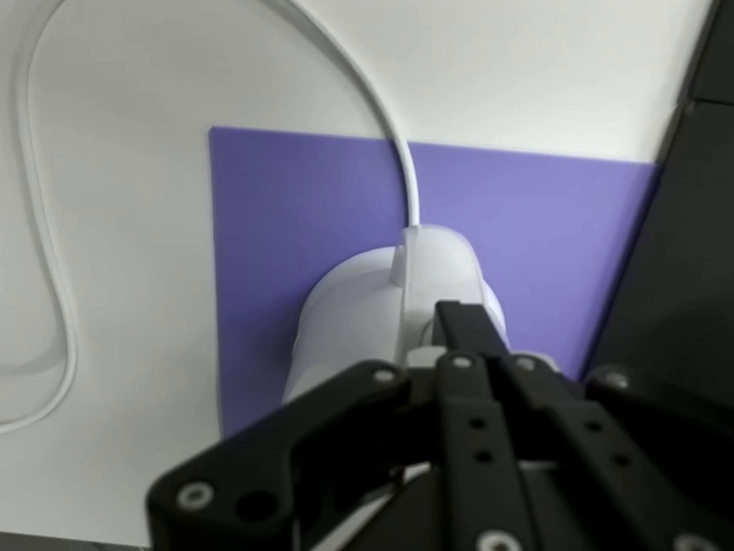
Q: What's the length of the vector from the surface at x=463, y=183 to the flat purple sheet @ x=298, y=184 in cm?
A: Roughly 9.6 centimetres
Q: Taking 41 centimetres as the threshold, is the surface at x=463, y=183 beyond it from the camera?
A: No
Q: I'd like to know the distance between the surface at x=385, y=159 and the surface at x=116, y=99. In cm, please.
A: Roughly 15.4 centimetres
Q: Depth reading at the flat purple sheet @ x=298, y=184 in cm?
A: Roughly 32.9 centimetres
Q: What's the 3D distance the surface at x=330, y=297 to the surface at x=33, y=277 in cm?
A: Roughly 20.1 centimetres
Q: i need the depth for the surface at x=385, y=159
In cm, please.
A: Roughly 32.0 centimetres
